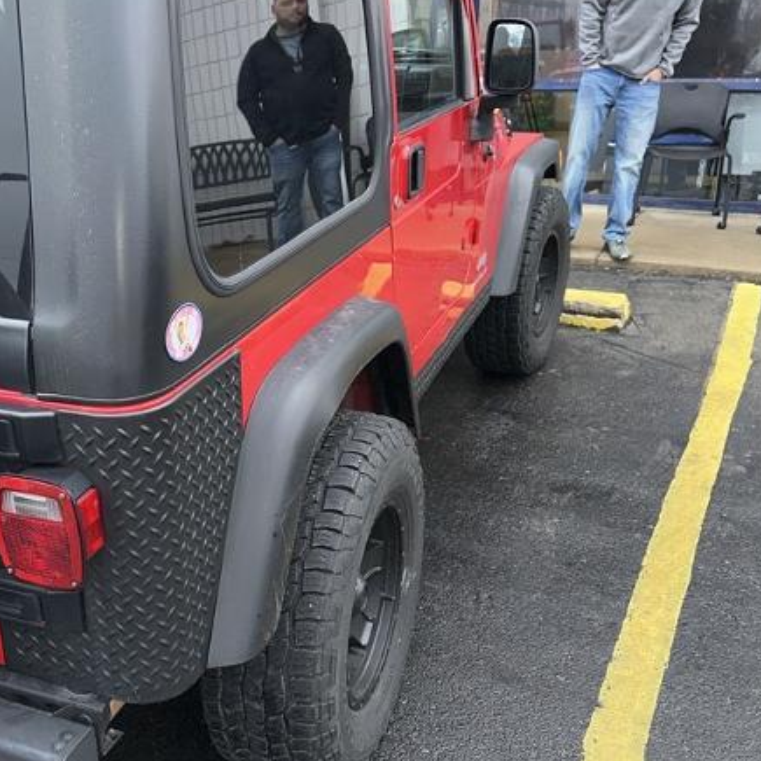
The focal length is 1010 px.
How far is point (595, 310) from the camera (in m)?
5.543
